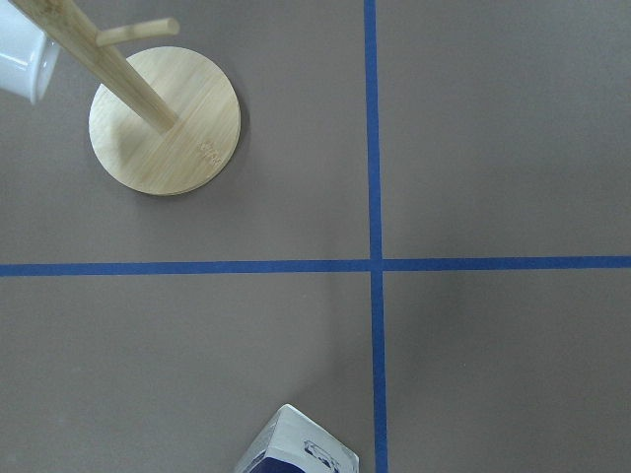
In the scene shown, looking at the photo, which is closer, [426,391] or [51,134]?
[426,391]

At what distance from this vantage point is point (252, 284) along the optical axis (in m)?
0.388

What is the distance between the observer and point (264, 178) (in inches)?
15.54

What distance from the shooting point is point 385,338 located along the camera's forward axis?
380mm

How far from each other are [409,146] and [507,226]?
0.347 ft

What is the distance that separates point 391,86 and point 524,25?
127mm

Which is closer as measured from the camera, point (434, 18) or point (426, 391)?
point (426, 391)

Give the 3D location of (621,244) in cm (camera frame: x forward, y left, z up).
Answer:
(37.9, -25.4, -0.5)

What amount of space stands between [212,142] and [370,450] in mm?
287

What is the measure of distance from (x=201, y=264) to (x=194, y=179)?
2.84 inches

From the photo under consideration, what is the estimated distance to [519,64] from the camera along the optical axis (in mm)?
395

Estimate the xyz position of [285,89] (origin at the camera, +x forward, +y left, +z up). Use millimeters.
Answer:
(401, 26, 131)

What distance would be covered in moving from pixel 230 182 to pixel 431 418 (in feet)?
0.849

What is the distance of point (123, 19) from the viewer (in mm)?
413

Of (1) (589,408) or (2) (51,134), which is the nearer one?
(1) (589,408)

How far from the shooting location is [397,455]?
1.221ft

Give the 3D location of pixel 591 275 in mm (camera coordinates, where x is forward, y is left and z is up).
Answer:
(378, -228, -31)

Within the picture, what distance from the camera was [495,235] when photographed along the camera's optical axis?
15.11 inches

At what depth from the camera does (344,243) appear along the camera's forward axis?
1.272ft

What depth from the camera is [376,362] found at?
1.243 ft

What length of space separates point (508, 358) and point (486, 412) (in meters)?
0.047
